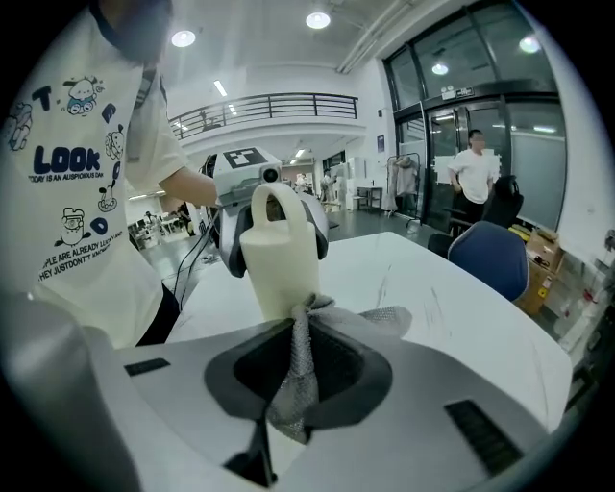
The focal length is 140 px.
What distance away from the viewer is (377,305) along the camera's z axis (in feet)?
0.830

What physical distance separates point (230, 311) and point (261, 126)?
174.01 inches

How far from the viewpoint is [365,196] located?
414.1cm

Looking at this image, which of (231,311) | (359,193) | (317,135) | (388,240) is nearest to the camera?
(231,311)

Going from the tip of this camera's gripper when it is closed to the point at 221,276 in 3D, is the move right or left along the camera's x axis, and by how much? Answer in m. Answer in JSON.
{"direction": "left", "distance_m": 0.240}

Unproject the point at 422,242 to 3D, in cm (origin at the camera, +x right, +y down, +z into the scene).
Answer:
(207.8, -11.0, 213.6)

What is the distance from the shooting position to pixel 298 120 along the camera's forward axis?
309.0cm

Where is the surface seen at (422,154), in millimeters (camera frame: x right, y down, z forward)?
(2605, -2092, 2325)

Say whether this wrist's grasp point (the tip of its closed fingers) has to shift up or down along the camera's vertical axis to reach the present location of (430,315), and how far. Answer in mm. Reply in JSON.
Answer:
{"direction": "down", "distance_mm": 69}

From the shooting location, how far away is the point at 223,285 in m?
0.352

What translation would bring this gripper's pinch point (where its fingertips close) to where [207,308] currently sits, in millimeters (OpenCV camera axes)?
(-213, 83, 172)

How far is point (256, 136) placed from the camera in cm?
316.8

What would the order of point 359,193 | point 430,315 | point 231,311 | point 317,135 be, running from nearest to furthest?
point 430,315 < point 231,311 < point 317,135 < point 359,193

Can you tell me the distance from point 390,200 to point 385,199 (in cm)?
16.2

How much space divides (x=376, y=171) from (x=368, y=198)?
2.701 ft

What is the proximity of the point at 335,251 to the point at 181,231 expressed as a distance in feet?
17.438

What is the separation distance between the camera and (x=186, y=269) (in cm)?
205.7

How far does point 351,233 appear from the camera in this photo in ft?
9.312

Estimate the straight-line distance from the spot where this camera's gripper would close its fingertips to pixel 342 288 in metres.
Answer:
0.227

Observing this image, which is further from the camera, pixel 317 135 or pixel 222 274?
pixel 317 135

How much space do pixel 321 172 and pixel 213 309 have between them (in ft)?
17.782

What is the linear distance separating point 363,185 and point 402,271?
4733 mm

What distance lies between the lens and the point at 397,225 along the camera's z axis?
2.958 meters

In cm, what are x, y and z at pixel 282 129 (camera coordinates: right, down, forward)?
(-59.4, -320.7, 320.6)

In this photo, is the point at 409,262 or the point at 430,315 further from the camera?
the point at 409,262

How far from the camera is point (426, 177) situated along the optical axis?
2427mm

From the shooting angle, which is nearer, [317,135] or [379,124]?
[379,124]
